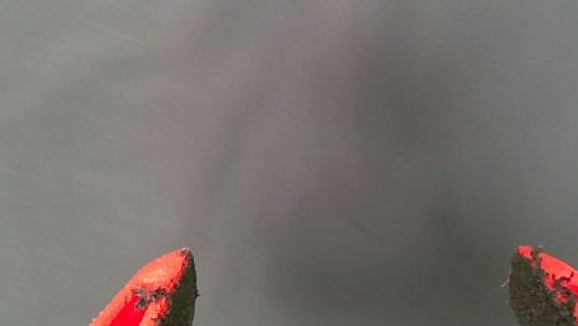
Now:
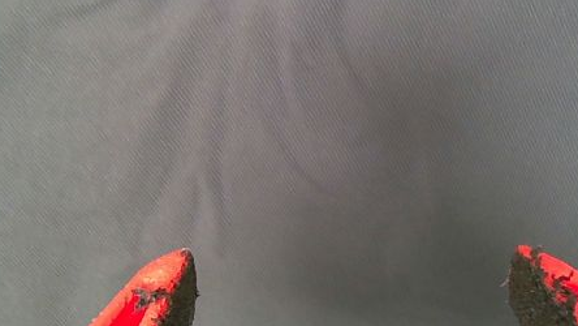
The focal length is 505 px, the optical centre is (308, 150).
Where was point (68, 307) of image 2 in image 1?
out of view
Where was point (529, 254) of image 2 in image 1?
on the gripper
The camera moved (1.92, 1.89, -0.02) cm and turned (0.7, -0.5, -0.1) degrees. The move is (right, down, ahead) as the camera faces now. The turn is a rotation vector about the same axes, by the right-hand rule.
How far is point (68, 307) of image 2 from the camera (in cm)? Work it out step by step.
Same point in image 1: out of view, so can't triangulate
Depth ~ 18.7 cm
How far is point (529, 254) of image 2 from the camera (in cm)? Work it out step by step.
Same point in image 1: it moves with the camera, so can't triangulate
Depth ~ 9.1 cm
